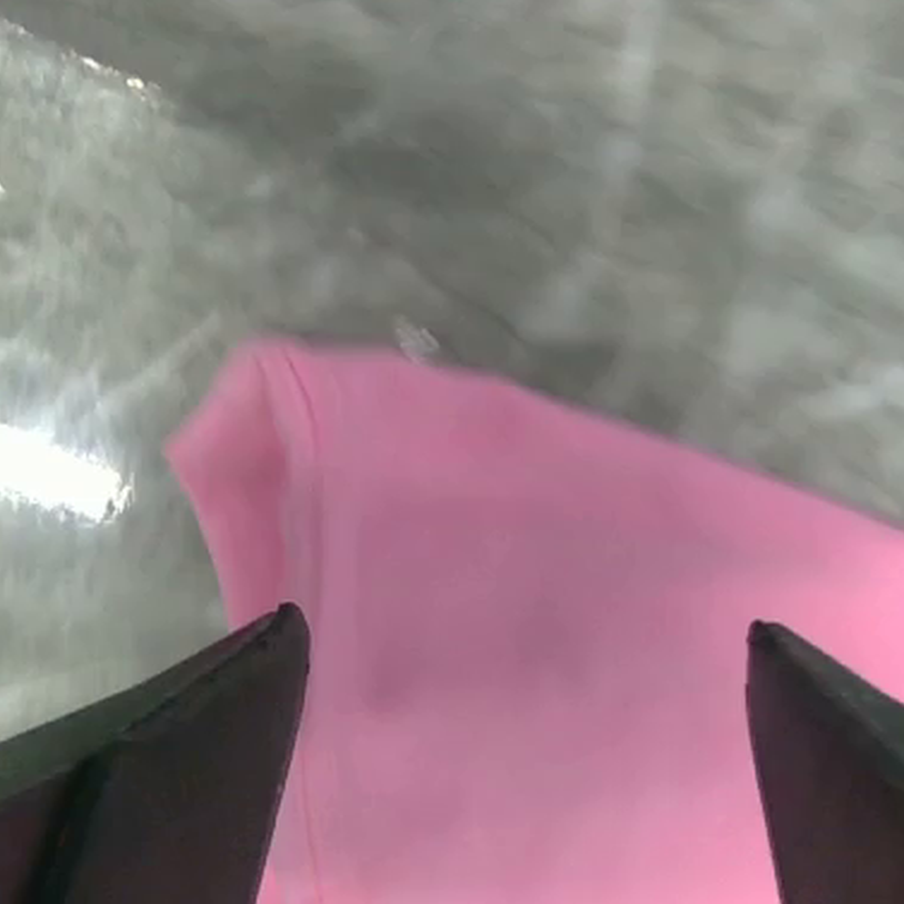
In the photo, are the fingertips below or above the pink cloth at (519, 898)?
above
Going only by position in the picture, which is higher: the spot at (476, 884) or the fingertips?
the fingertips
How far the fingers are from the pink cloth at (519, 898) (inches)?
4.1 inches
